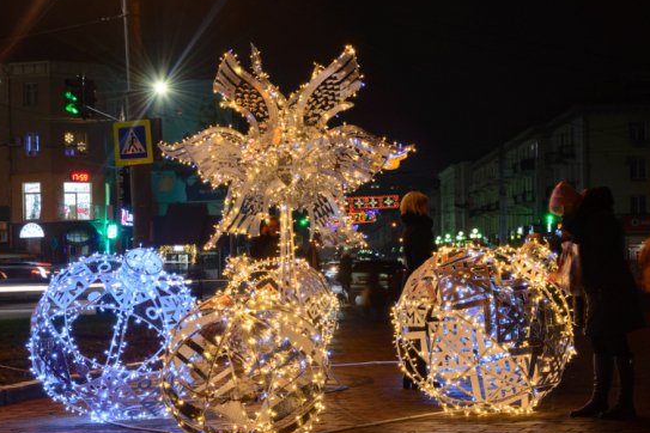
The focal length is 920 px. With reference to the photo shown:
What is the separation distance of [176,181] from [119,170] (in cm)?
2844

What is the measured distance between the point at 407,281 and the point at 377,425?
1.56m

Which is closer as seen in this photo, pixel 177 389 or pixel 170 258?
pixel 177 389

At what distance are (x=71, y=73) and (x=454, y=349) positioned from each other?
156 ft

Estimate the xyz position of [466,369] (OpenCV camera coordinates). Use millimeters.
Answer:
(1206, 1304, 7899)

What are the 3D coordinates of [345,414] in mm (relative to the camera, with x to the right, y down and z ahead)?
(186, 1811, 8424)

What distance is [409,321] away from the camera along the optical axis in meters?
8.68

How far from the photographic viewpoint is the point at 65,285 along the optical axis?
8.79 meters

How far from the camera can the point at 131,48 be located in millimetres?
15086

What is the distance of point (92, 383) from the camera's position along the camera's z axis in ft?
28.6

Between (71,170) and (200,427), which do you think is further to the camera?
(71,170)

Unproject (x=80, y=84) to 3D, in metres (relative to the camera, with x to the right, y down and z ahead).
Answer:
(-5.34, -2.90, 20.12)

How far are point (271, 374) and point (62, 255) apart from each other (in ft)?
160

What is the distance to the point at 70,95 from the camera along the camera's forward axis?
1991cm

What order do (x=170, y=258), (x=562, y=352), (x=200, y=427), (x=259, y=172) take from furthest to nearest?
(x=170, y=258), (x=259, y=172), (x=562, y=352), (x=200, y=427)

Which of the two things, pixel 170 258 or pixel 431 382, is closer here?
pixel 431 382

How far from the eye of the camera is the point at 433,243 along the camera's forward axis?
9.57 meters

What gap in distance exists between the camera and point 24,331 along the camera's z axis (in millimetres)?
15764

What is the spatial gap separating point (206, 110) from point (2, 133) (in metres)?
11.6

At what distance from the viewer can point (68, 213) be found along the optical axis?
52.9 m

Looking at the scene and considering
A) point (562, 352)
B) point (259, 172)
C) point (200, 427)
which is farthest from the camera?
point (259, 172)

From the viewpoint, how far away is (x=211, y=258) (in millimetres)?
49282

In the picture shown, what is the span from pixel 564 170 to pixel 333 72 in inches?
2489
